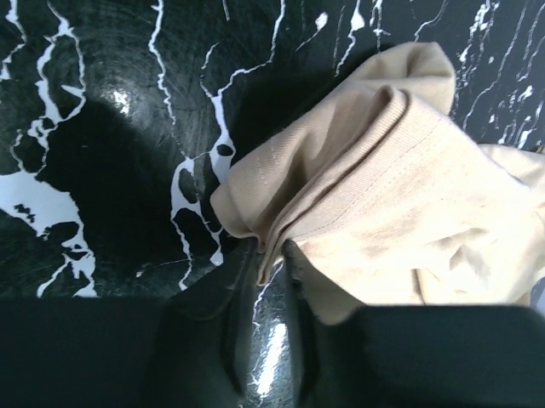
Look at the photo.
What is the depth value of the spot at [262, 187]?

11.9 centimetres

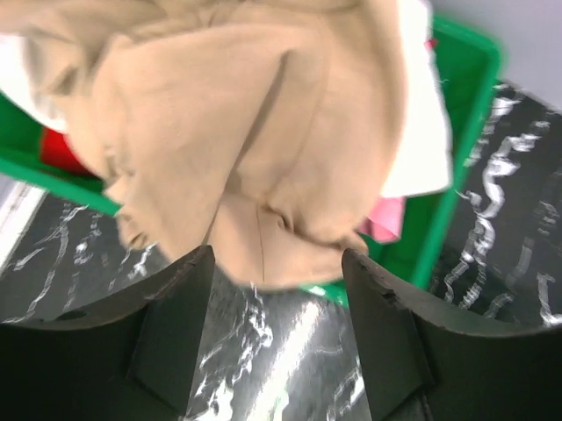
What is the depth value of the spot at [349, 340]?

32.4 centimetres

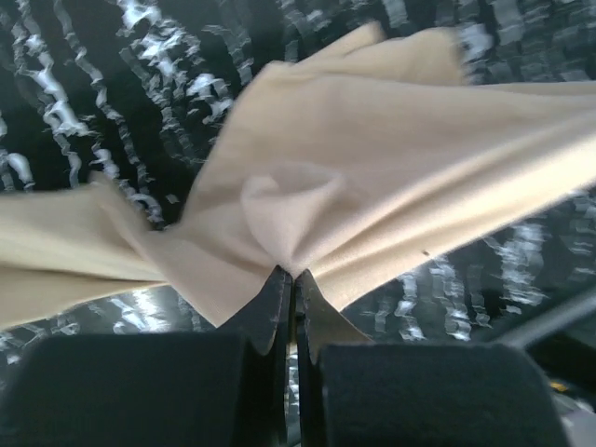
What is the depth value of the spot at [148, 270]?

30.7 centimetres

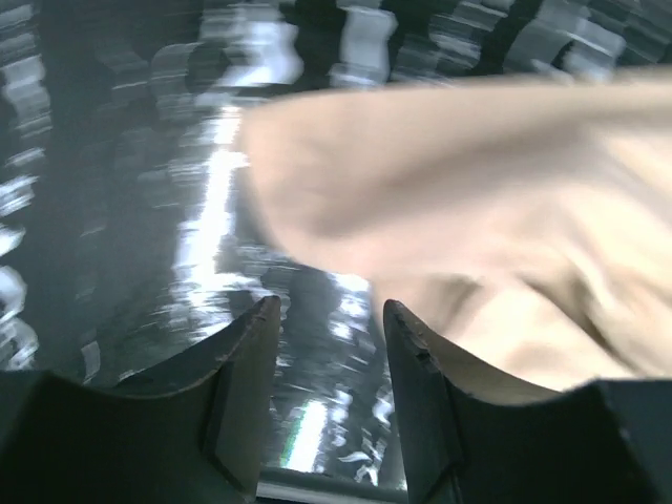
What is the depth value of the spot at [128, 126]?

22.8 centimetres

